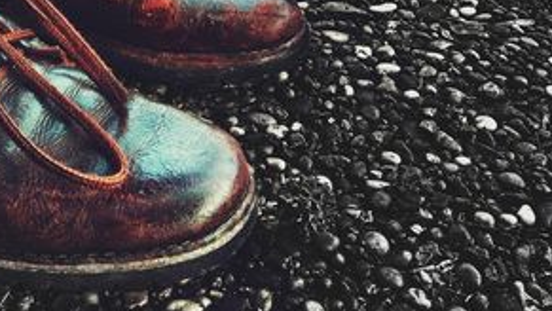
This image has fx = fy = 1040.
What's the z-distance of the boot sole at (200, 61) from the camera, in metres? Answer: 0.548 metres.
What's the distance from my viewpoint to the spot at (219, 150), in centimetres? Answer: 46.9 centimetres.
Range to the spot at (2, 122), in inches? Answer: 17.3 inches.
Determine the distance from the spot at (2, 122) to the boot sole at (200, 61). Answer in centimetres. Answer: 13.7 centimetres.
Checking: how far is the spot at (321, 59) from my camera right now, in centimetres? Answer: 59.3 centimetres.
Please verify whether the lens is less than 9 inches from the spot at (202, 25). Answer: No.
